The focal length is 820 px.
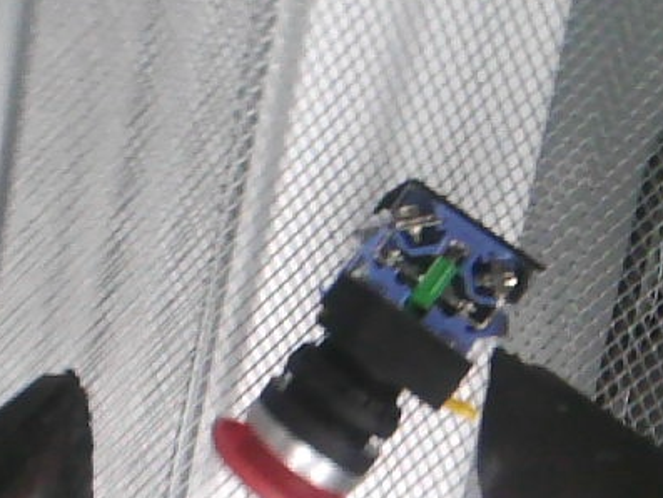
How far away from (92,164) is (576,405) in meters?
0.23

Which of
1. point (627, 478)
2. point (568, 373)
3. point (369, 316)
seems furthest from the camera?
point (568, 373)

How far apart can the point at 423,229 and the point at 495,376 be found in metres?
0.06

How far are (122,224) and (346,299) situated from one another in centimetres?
13.8

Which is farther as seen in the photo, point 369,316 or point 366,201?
point 366,201

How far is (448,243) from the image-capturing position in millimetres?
176

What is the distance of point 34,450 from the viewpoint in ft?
0.29

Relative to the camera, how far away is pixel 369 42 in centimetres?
28.3

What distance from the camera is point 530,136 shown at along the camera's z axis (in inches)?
11.01

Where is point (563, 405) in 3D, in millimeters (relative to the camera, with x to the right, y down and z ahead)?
(27, 18, 99)

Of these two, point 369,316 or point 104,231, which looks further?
point 104,231

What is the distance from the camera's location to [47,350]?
295 millimetres

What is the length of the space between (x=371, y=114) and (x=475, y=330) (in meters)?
0.13

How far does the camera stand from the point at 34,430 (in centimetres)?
9.2

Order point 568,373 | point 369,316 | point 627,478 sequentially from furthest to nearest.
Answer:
point 568,373, point 369,316, point 627,478

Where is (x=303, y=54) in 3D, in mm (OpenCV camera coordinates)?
(-10, -68, 286)

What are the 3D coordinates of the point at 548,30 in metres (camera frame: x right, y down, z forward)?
(0.072, -0.073, 0.277)

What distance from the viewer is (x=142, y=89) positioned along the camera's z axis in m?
0.29

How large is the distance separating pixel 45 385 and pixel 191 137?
0.646ft

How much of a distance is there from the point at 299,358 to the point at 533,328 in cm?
12.2

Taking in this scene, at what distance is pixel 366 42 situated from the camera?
284 millimetres

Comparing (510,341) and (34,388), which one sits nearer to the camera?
(34,388)

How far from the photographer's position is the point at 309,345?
0.610ft
